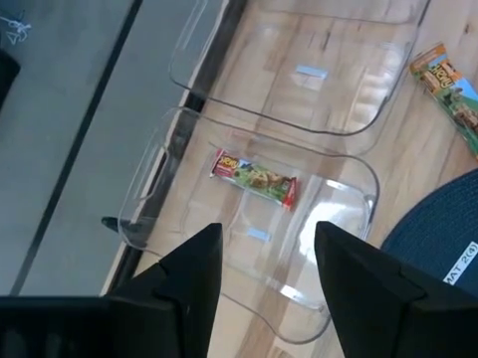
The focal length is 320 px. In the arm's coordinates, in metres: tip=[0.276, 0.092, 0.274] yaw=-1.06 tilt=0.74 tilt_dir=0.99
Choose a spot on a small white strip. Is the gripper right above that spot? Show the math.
Small white strip: at (465, 259)
Spot straight below the gripper: (348, 267)
Offset right in the picture ≈ 0.112 m
Offset up in the picture ≈ 0.006 m
Picture right, in the arm's axes = (cos(yaw), sin(yaw)) = (cos(-1.06), sin(-1.06)) = (0.489, -0.872)
Picture up, in the arm's axes = (-sin(yaw), cos(yaw)) = (0.872, 0.489)
Move = offset right × picture right + offset up × picture up = 0.112 × (0.489, -0.872) + 0.006 × (0.872, 0.489) = (0.060, -0.095) m
Target = tip + move = (0.276, 0.092) + (0.060, -0.095) = (0.336, -0.003) m
Length of the move = √(0.060² + (-0.095)²) = 0.112 m
Lined up (within 0.02 m)? 0.112 ≥ 0.02, so no
